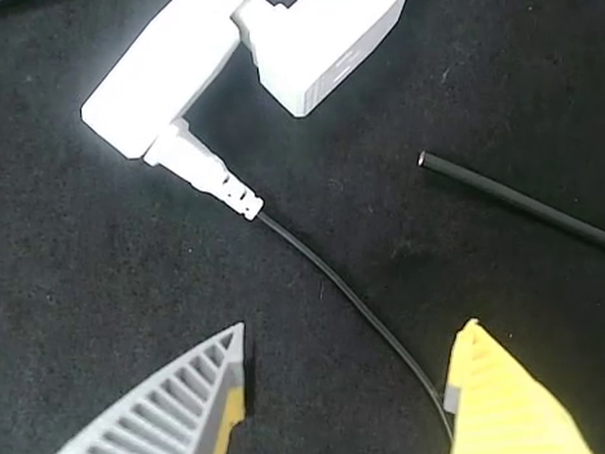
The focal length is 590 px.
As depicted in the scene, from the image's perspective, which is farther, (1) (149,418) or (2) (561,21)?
(2) (561,21)

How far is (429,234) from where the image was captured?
0.197 metres

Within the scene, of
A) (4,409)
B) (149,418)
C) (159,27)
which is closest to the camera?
(149,418)

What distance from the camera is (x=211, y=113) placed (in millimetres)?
194

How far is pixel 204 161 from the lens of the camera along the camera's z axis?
7.03 inches

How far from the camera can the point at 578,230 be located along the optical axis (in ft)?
0.656

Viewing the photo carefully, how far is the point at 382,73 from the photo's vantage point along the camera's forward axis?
19.9 cm

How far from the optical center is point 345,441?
0.192 m

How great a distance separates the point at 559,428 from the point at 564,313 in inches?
4.60

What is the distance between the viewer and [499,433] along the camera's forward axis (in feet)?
0.300

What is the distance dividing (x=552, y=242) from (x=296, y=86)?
10.1cm

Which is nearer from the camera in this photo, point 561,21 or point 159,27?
point 159,27

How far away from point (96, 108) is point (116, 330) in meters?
0.071

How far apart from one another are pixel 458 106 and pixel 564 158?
0.130ft

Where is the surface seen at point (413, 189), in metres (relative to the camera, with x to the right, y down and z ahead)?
(0.037, -0.012, 0.197)

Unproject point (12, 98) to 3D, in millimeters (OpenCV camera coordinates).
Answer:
(-94, -41, 190)

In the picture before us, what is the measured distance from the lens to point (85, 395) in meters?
0.186

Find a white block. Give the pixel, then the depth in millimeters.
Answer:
(327, 32), 171 millimeters

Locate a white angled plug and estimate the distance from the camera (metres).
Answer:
(160, 76), 0.164 metres
